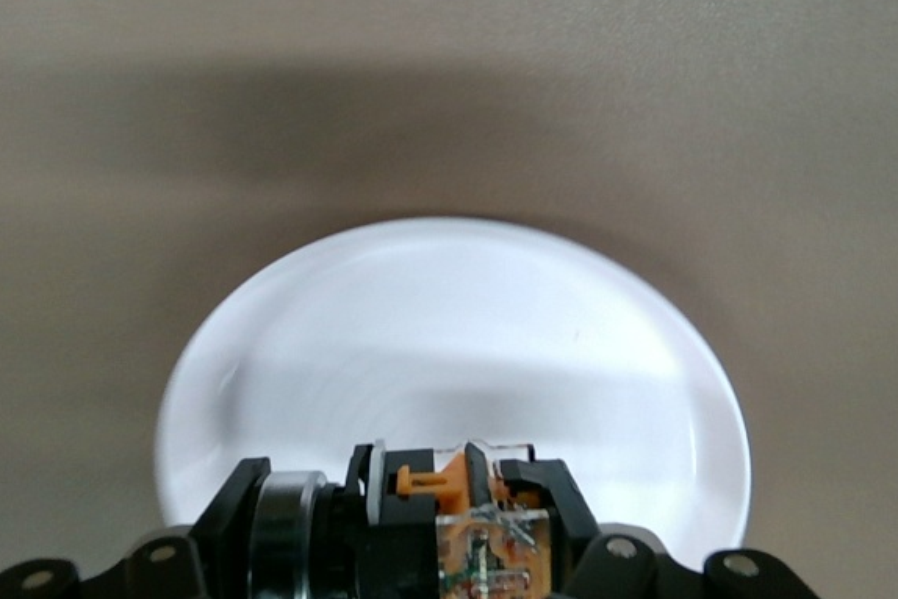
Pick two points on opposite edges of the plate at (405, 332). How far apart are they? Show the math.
True size ≈ 16.8 cm
Edges: (180, 359), (737, 406)
Size in the image = √((737 − 180)² + (406 − 359)²) = 559 px
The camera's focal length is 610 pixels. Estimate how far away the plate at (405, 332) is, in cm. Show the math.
Distance = focal length × true size ÷ size in the image = 610 × 16.8 ÷ 559 = 18.3 cm
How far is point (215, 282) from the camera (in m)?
0.19
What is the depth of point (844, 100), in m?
0.16
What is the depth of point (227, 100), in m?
0.17
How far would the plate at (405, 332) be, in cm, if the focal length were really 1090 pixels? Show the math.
Distance = focal length × true size ÷ size in the image = 1090 × 16.8 ÷ 559 = 32.8 cm
